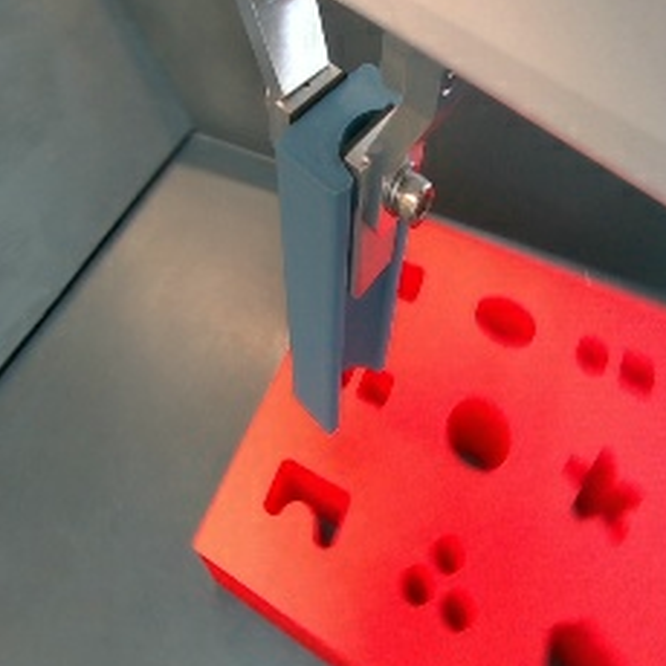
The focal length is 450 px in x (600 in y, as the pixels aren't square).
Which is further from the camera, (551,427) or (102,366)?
(102,366)

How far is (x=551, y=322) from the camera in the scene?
0.296 metres

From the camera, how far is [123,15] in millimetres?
457

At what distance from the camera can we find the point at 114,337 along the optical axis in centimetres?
36.5

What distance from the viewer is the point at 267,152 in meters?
0.463

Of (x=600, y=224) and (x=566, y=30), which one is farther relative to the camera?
(x=600, y=224)

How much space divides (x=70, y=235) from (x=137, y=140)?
4.11 inches

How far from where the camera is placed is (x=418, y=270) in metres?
0.325

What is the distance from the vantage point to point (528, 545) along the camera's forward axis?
0.765 ft

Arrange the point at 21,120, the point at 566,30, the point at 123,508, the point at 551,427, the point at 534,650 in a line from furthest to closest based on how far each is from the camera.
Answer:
the point at 21,120, the point at 123,508, the point at 551,427, the point at 534,650, the point at 566,30

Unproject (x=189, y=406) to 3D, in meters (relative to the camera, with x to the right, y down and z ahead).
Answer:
(-0.107, 0.041, 0.333)

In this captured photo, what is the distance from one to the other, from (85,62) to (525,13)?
47.9 cm

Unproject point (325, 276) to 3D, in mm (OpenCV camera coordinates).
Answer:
(-2, -13, 138)

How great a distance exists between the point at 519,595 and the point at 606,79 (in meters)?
0.208

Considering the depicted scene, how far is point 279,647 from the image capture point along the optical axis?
10.18 inches

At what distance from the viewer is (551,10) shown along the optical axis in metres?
0.063

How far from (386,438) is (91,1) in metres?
0.439

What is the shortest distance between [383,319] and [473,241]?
0.179m

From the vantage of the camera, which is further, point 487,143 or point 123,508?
point 487,143

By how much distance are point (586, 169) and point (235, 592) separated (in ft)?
1.101

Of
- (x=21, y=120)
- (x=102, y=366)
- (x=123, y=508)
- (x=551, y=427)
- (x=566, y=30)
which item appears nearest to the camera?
(x=566, y=30)

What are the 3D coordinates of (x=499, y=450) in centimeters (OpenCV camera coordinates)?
(10.0, 5.3, 27.4)

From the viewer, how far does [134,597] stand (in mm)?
272
